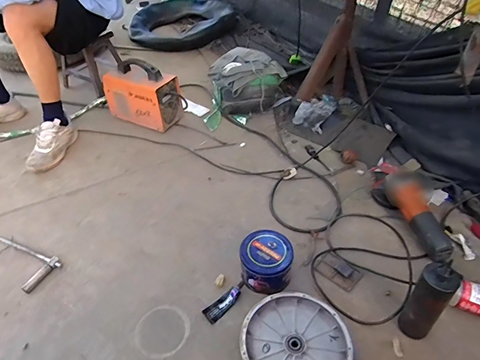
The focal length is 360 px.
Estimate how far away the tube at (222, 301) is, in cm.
84.4
